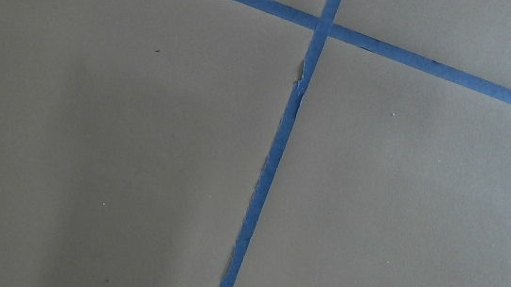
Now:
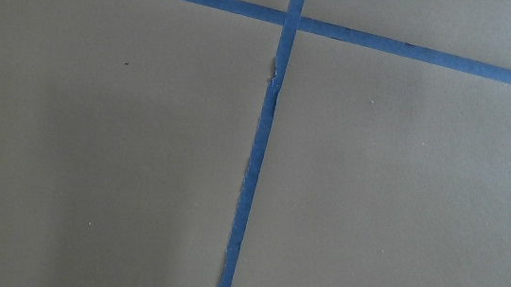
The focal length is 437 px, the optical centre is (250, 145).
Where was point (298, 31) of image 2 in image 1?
[329, 37]
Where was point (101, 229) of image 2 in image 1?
[114, 211]
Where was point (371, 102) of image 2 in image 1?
[392, 114]
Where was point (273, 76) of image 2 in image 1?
[299, 79]
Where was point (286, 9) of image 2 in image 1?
[319, 15]
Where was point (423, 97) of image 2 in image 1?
[444, 115]
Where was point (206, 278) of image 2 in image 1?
[212, 270]
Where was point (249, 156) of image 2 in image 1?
[267, 154]
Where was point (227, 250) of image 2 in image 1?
[235, 245]
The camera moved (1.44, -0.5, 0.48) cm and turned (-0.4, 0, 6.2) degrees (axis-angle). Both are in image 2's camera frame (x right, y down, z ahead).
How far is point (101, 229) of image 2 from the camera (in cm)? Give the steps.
Match in image 1: (114, 211)
Lens distortion: small
Without the rotation = (114, 211) rotated by (0.4, 0, -6.2) degrees = (122, 222)
Disparity in x = 122 - 101 = 21 px
Pixels from centre = 122 - 250 = -128 px
Depth = (focal length * move right - pixels from centre * move ahead) / disparity = (437 * 1.44 - (-128) * 0.48) / 21 = (629.28 - (-61.44)) / 21 = 690.72 / 21 = 32.9 cm
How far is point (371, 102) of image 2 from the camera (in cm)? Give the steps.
Match in image 1: (392, 114)
Lens distortion: small
Without the rotation = (392, 114) rotated by (0.4, 0, -6.2) degrees = (388, 96)
Disparity in x = 388 - 371 = 17 px
Pixels from centre = 388 - 250 = 138 px
Depth = (focal length * move right - pixels from centre * move ahead) / disparity = (437 * 1.44 - 138 * 0.48) / 17 = (629.28 - 66.24) / 17 = 563.04 / 17 = 33.1 cm
